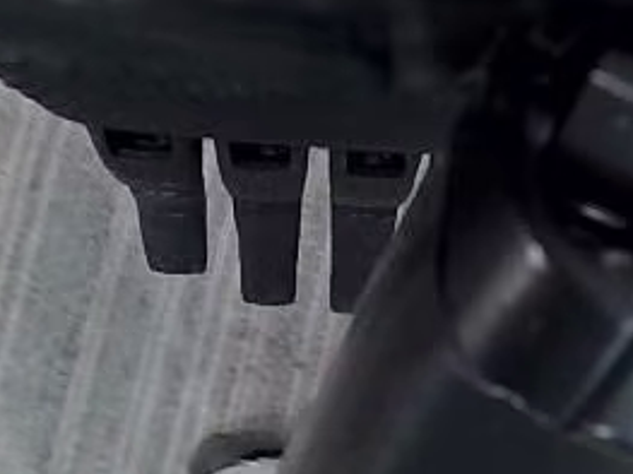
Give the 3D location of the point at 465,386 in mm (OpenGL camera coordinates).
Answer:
(13, -13, -60)

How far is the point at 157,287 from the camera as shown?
0.61m

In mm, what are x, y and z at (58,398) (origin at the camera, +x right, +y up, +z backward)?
(-201, -128, -585)

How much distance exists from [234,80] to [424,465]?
3.9 centimetres

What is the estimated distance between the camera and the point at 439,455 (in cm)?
6.4

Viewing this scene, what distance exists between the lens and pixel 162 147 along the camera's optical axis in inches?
4.67

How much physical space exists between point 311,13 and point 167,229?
9.7 cm

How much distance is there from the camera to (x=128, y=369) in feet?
1.95

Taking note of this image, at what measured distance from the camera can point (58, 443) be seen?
579mm

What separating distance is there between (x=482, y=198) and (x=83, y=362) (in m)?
0.58

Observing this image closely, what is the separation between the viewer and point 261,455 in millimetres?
594

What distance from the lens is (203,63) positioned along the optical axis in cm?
6.6

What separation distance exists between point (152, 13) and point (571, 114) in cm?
3.2

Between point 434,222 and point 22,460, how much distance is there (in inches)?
23.19

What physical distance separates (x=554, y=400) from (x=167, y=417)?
1.867ft

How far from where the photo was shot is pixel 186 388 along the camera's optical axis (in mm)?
598

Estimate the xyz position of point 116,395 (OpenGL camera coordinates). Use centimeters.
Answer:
(-15.9, -12.8, -59.0)

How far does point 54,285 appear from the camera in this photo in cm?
60.0
